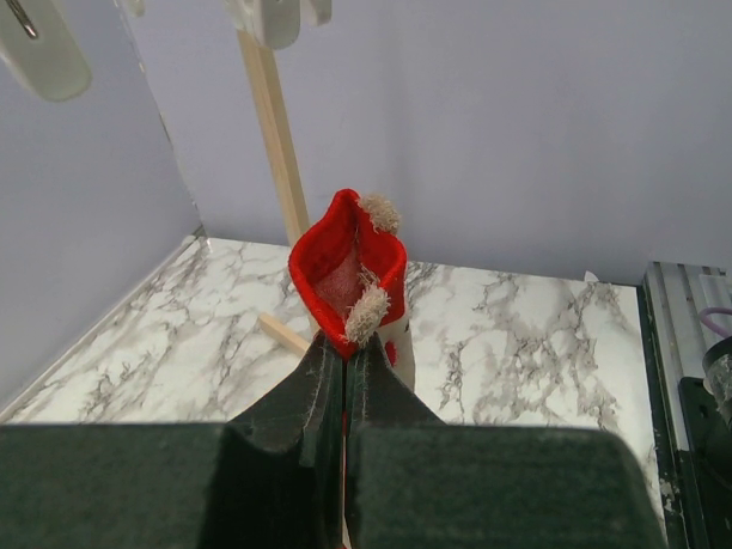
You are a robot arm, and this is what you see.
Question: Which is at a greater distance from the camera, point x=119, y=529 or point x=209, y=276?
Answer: point x=209, y=276

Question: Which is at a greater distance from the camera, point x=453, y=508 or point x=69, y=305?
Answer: point x=69, y=305

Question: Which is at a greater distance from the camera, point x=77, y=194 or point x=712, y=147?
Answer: point x=77, y=194

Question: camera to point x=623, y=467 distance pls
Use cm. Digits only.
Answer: 3.2

